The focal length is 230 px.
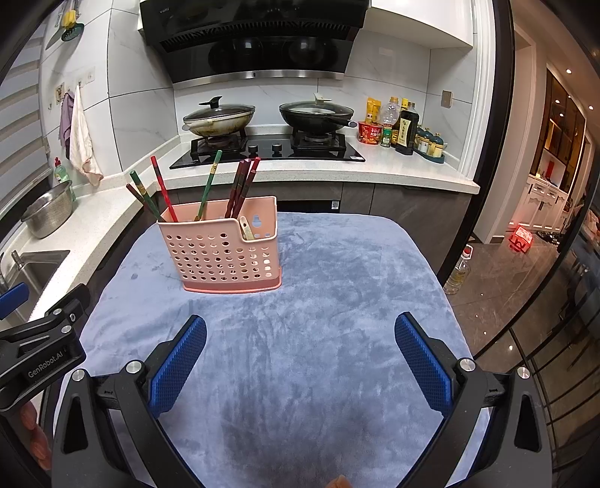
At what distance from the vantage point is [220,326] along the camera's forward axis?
0.333 metres

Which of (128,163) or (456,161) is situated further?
(456,161)

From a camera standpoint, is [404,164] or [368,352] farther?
[404,164]

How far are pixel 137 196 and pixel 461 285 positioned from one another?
5.609 feet

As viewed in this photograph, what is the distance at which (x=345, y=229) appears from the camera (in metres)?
0.537

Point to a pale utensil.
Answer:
(246, 228)

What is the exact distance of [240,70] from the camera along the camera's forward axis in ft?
2.774

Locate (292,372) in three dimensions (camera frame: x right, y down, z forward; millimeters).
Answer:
(-12, 160, 280)

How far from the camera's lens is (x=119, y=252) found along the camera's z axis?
49.9cm

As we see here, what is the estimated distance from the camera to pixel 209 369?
0.907ft

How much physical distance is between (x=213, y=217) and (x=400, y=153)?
97.6 centimetres

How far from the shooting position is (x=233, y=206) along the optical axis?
0.989 ft

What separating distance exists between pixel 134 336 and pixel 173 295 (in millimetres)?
108

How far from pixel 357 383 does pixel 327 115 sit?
850mm

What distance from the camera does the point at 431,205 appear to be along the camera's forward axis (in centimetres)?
84.6

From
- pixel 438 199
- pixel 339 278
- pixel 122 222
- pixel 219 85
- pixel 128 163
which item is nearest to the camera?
pixel 339 278

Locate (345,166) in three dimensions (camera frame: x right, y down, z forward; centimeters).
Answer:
(15.5, -29.7, 76.2)

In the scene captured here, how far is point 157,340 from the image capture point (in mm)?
301
